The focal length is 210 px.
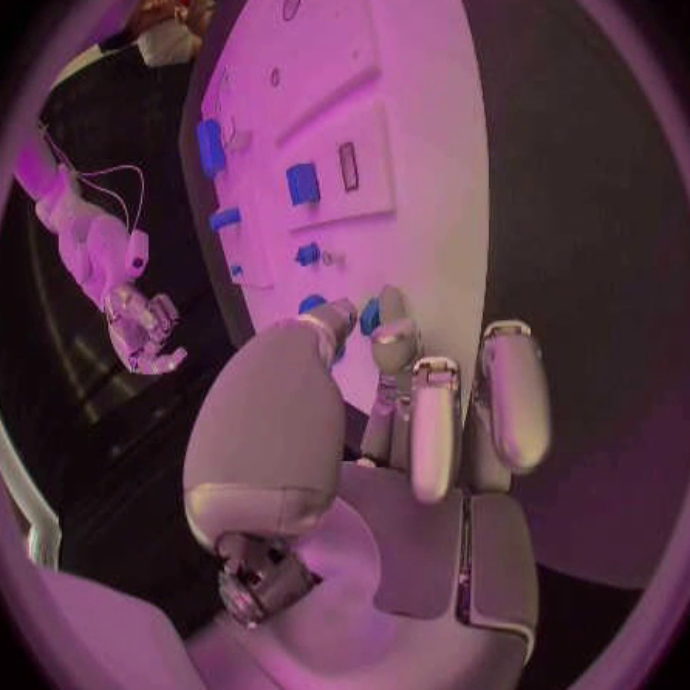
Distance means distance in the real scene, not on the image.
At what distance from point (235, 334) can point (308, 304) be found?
18.49 inches

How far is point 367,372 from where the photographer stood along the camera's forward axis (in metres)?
0.20

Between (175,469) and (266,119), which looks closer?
(266,119)

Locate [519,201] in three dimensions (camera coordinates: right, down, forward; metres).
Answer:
(0.079, -0.053, 0.066)

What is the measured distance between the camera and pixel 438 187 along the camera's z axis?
0.09m

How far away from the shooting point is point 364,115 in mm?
91

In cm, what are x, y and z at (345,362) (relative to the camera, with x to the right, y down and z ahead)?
(0.1, 1.5, 21.7)

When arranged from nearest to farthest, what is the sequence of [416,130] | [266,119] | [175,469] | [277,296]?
1. [416,130]
2. [266,119]
3. [277,296]
4. [175,469]

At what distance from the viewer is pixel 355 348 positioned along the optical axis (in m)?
0.20

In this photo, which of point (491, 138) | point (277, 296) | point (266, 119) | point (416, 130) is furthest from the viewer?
point (277, 296)

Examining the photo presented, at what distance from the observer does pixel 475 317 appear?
0.11 meters

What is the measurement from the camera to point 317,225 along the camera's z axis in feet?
0.53

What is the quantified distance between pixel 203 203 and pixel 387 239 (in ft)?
1.55

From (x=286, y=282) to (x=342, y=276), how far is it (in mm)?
95

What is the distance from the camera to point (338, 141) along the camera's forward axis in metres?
0.11

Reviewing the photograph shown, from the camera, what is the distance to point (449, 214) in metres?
0.09

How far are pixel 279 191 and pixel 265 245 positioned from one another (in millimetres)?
74

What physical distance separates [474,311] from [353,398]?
162 millimetres

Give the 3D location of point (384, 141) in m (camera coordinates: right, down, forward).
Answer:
(0.021, -0.090, 0.093)

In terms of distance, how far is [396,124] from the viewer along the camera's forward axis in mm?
86

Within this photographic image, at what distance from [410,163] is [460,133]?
30 mm

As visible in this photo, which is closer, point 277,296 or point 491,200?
point 491,200

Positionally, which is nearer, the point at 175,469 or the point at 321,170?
the point at 321,170
